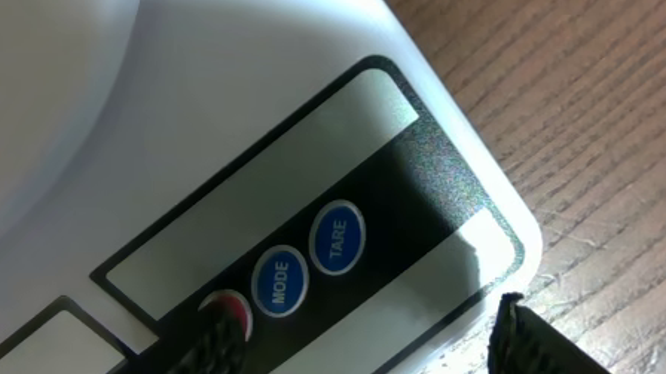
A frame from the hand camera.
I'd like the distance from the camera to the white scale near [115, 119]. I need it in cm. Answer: Its depth is about 8.5 centimetres.
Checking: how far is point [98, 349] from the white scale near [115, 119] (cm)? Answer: It's about 4.4 centimetres.
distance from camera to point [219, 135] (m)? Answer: Estimated at 0.088 metres.
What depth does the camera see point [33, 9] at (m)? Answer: Close to 0.070 metres.
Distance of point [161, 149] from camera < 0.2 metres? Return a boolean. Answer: true
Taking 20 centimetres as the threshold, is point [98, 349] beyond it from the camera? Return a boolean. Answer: false
